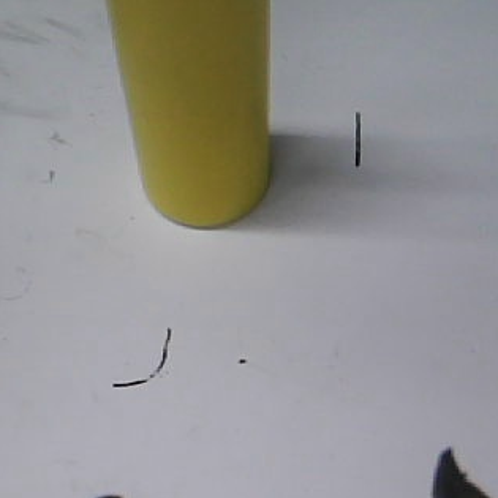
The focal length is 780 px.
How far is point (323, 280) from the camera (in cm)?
36.4
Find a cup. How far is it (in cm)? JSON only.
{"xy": [188, 29], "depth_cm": 27.7}
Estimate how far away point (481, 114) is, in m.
0.420
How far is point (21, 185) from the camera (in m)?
0.391
